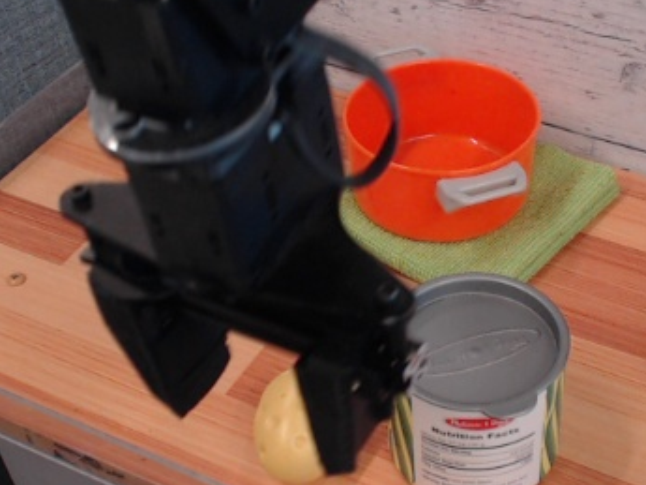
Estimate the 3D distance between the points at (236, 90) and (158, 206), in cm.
3.6
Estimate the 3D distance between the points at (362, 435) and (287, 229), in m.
0.06
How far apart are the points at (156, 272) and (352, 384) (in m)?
0.07
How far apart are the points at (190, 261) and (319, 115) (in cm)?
4.6
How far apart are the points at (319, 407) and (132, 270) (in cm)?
6.2
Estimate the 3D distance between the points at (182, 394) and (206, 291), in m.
0.06
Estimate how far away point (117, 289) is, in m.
0.29
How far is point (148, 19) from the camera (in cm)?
21.4
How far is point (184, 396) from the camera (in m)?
0.32
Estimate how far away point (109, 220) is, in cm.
28.6
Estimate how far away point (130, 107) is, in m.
0.24
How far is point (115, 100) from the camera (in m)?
0.24
